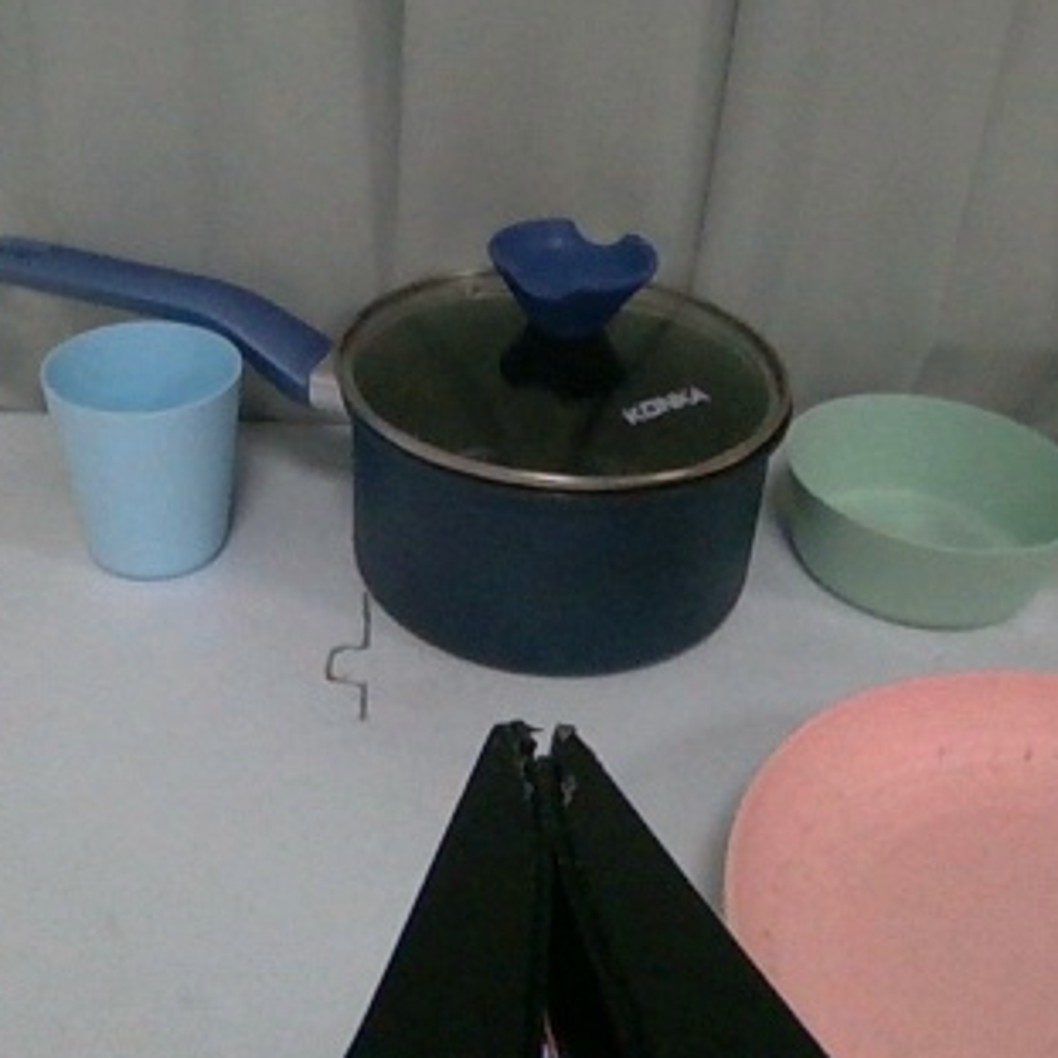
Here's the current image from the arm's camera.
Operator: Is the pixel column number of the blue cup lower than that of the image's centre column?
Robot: yes
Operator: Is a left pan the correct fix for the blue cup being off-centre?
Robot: yes
